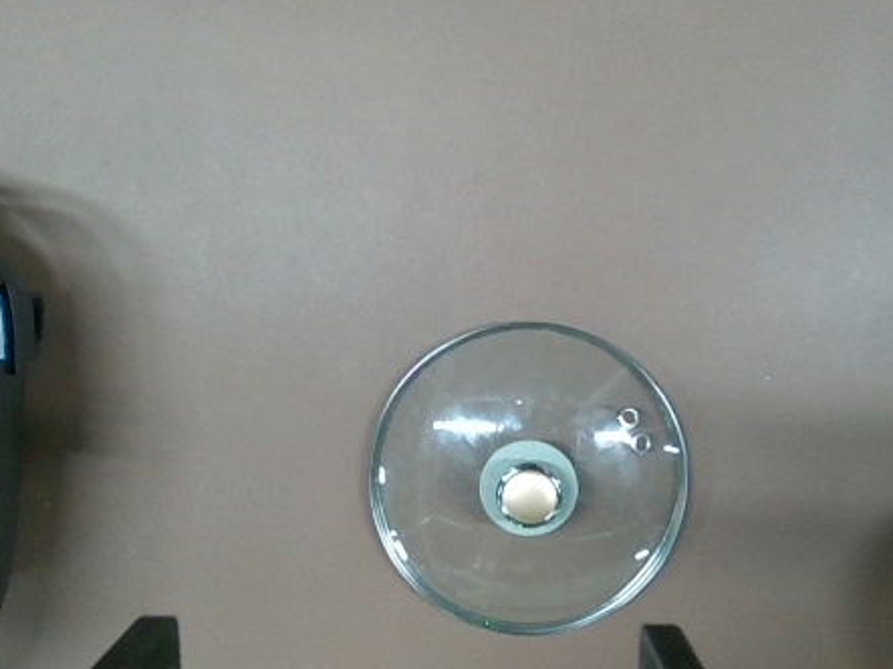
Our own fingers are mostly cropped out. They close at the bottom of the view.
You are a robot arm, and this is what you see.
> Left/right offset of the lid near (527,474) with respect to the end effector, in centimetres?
5.6 centimetres to the right.
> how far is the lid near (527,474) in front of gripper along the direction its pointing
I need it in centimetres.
~37.1 centimetres.
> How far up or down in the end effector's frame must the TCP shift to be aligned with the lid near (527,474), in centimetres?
4.1 centimetres down.
